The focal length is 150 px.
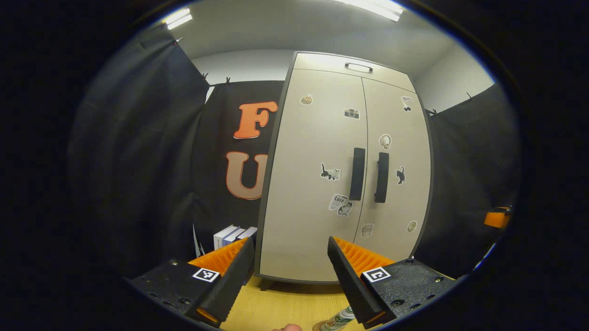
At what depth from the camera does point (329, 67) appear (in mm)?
461

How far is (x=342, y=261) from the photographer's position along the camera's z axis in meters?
0.094

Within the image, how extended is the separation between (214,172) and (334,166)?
828mm

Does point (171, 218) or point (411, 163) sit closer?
point (411, 163)

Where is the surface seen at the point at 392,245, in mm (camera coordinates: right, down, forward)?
(318, 291, 343)

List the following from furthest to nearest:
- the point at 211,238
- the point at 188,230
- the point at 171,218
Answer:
the point at 211,238
the point at 188,230
the point at 171,218

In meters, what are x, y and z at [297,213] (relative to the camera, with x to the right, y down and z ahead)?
(0.008, 0.142, 0.381)

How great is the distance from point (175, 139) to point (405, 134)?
1.089 meters

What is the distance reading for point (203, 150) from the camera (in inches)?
35.28

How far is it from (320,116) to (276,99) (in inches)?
26.22

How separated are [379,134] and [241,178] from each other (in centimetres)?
80.2

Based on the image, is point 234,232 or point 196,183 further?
point 196,183

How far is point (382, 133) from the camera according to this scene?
39.5 centimetres

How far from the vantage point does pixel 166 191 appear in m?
0.594

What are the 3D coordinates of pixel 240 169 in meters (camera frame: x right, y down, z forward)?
(-0.338, 0.032, 0.906)

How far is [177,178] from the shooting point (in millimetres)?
698

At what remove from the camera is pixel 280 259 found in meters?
0.370

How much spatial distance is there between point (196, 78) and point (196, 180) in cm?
82.5

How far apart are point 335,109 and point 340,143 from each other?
12.7 centimetres

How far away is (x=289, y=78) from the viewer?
448 mm

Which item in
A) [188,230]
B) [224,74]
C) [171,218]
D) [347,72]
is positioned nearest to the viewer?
[347,72]

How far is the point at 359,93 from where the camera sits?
0.423 metres

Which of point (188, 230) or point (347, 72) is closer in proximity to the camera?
point (347, 72)
